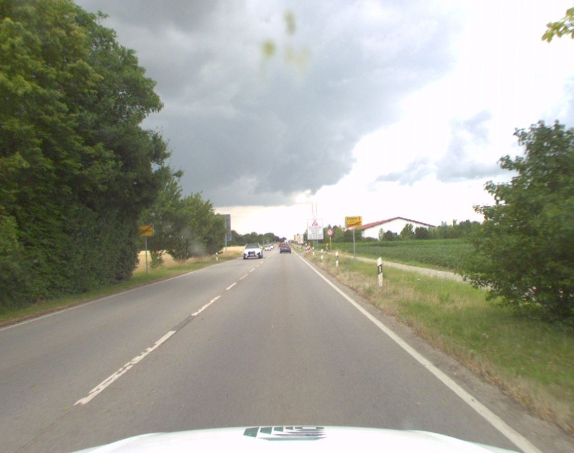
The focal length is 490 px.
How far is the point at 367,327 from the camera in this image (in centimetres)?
897

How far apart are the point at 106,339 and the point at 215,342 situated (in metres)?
2.02

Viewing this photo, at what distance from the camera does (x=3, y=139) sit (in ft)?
45.7

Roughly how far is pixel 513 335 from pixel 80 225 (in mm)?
14096

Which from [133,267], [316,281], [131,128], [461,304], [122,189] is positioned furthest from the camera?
[133,267]

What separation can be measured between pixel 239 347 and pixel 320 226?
179 ft

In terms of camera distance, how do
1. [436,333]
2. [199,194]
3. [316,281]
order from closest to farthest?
[436,333] → [316,281] → [199,194]

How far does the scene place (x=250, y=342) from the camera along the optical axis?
24.6 feet

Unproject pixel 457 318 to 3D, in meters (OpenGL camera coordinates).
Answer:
(3.06, -1.65, -8.91)

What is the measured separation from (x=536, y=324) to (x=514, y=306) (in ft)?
4.22

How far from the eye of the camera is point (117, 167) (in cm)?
1681

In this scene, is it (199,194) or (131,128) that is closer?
(131,128)

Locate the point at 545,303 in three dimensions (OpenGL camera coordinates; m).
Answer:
(4.33, -1.29, -8.35)

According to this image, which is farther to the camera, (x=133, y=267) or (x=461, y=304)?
(x=133, y=267)

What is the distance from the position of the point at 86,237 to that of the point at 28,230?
12.7 ft

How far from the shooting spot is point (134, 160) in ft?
62.5

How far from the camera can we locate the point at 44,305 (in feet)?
46.1

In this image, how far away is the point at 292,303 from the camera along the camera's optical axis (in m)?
12.5

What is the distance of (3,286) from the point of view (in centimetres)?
1300

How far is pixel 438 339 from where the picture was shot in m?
6.94

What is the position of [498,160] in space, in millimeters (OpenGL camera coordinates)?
(2661, 820, -6313)

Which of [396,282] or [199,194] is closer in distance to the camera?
[396,282]

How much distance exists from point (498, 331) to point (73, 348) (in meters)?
6.50
